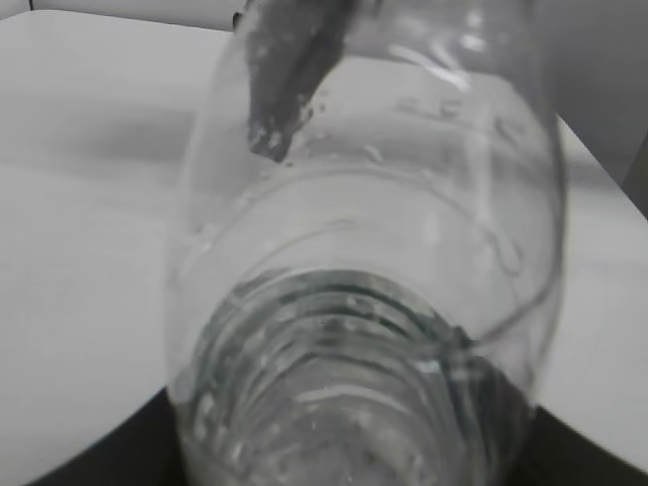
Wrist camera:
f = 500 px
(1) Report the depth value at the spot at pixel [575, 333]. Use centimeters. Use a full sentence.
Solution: The distance from the camera to the spot at pixel [575, 333] is 21.9 cm.
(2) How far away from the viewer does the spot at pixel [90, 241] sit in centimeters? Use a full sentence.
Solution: The distance between the camera and the spot at pixel [90, 241] comes out to 23.9 cm.
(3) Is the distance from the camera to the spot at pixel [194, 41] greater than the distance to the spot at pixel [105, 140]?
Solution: yes
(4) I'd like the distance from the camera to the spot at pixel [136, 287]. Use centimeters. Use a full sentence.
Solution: Seen from the camera, the spot at pixel [136, 287] lies at a depth of 22.0 cm.
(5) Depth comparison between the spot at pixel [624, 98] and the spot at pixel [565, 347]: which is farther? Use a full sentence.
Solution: Of the spot at pixel [624, 98] and the spot at pixel [565, 347], the one with the larger depth is the spot at pixel [624, 98].
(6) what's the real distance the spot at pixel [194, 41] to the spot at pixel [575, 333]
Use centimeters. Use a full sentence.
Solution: The spot at pixel [194, 41] and the spot at pixel [575, 333] are 40.6 cm apart.
